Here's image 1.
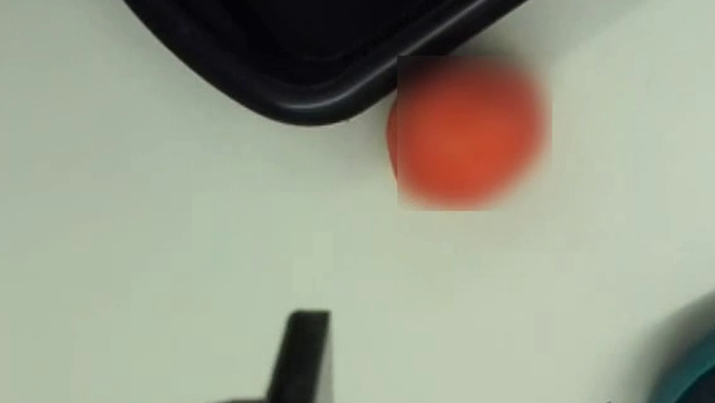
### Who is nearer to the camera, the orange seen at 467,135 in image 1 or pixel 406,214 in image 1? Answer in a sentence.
The orange seen at 467,135 in image 1 is closest.

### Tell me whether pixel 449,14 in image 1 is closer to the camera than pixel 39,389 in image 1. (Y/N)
Y

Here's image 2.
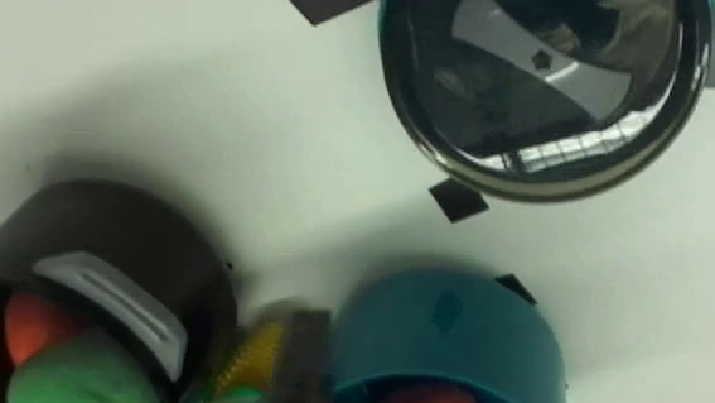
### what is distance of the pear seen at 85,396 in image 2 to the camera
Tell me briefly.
Around 14.0 inches.

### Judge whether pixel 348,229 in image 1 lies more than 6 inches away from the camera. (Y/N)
Y

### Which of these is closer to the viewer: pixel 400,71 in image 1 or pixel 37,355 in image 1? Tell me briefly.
pixel 400,71 in image 1

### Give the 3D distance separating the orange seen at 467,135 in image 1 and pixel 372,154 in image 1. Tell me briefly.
Around 2.6 inches.

